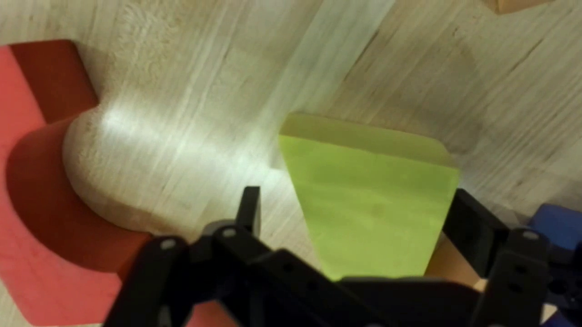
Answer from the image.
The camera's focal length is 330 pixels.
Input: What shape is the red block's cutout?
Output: a curved arch
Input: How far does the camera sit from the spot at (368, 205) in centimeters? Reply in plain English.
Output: In camera coordinates, the spot at (368, 205) has a depth of 14.1 cm.
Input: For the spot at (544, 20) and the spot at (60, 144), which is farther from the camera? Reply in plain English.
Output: In this photo, of the spot at (544, 20) and the spot at (60, 144), the more distant one is the spot at (60, 144).
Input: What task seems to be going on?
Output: The gripper seems to be reaching for or picking up toy blocks on a table.
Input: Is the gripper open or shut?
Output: The gripper is open, with its fingers spread apart.
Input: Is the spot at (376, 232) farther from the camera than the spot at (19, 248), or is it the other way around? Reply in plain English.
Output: Between the spot at (376, 232) and the spot at (19, 248), the greater distance from the camera belongs to the spot at (19, 248).
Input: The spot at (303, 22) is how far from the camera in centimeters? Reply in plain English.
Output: The estimated depth of the spot at (303, 22) from the camera is 15.4 cm.
